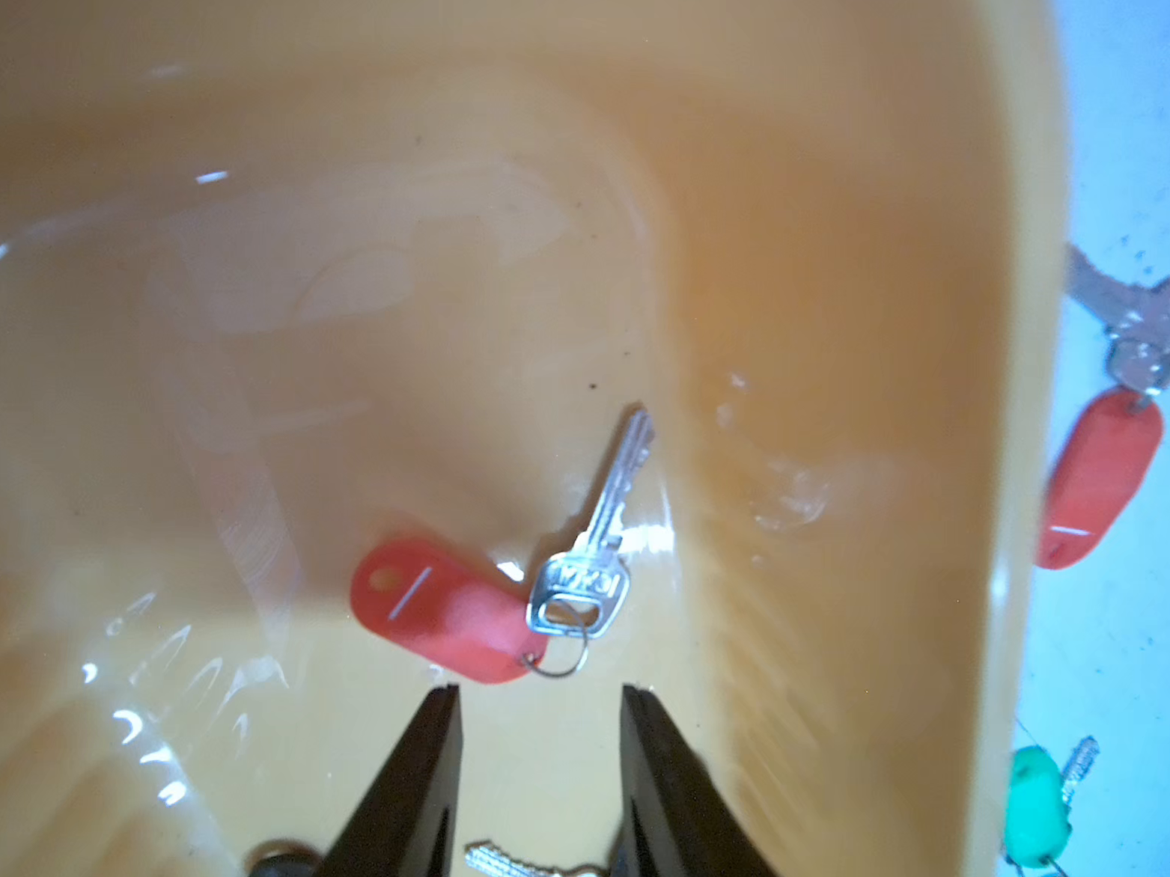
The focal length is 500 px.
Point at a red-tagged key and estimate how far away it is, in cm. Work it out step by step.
Pixel: (442, 609)
Opposite edges: (359, 565), (542, 657)
Apparent size = sqrt((542 - 359)**2 + (657 - 565)**2) = 205 px
Real size ~ 4.9 cm
Depth = focal length * real size / apparent size = 500 * 4.9 / 205 = 12.0 cm
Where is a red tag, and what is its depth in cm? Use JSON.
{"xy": [1105, 459], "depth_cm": 13.4}
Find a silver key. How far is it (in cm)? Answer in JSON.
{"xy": [582, 581], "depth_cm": 12.1}
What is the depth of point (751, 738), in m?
0.13
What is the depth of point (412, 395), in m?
0.10
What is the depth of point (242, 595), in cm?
11.0
